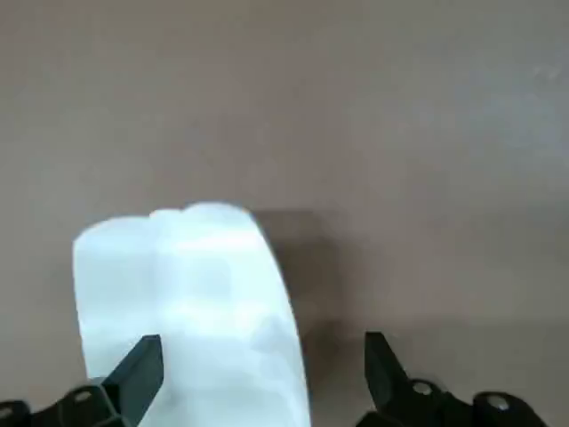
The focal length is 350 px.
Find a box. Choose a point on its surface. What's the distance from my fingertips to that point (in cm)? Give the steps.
Where the fingertips would meet: pixel (266, 335), depth ≈ 15.6 cm
Box: pixel (192, 294), depth ≈ 14.7 cm
Forward = object depth - fingertip depth = 14.7 - 15.6 = -0.9 cm
Right of the fingertips ≈ -3.1 cm
Down from the fingertips ≈ -2.1 cm
Distance = sqrt(forward^2 + right^2 + down^2) = sqrt((-0.9)^2 + (-3.1)^2 + (-2.1)^2) = 3.9 cm
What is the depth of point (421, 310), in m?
0.172
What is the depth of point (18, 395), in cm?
22.2
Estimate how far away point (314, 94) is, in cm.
18.0
